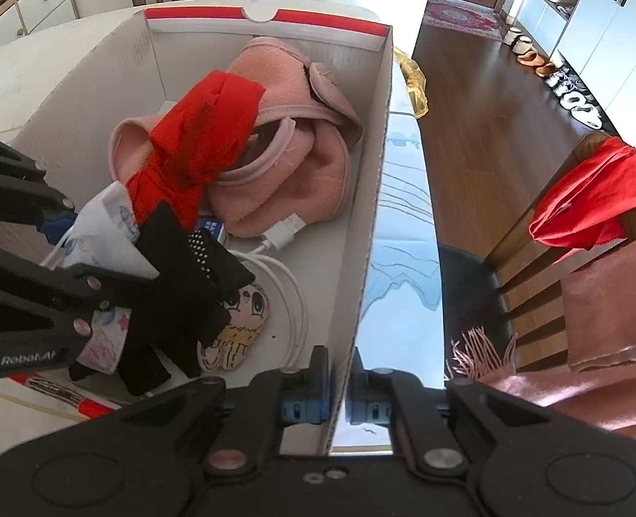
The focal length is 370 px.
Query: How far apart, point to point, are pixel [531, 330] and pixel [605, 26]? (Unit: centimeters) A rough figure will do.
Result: approximately 191 centimeters
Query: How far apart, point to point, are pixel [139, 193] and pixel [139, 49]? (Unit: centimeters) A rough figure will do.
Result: approximately 16 centimeters
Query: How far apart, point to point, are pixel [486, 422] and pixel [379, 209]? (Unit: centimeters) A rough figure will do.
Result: approximately 23 centimeters
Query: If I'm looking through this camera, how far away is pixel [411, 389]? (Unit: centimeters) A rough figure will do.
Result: approximately 8 centimeters
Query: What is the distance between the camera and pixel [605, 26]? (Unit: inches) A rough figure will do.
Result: approximately 48 inches
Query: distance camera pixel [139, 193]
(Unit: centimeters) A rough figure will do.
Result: approximately 18 centimeters
